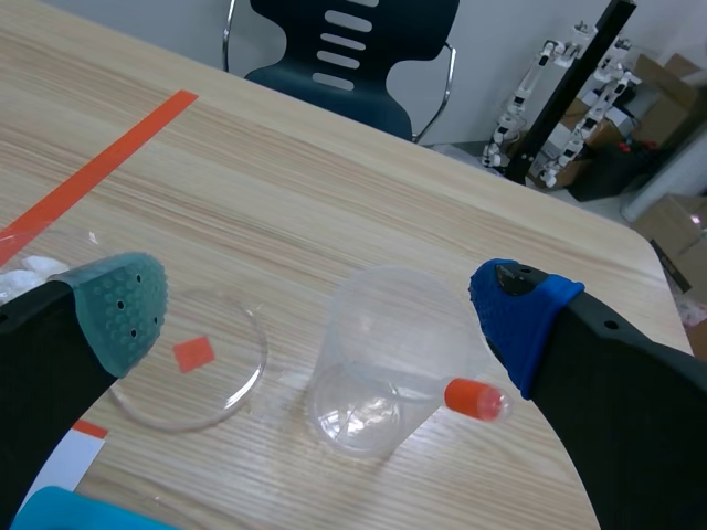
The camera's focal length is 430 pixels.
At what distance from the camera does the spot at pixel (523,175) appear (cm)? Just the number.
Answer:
181.9
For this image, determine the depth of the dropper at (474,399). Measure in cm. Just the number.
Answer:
15.2
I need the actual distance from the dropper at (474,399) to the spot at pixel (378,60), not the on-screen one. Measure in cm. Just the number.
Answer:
106.8
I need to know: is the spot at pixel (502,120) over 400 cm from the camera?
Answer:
no
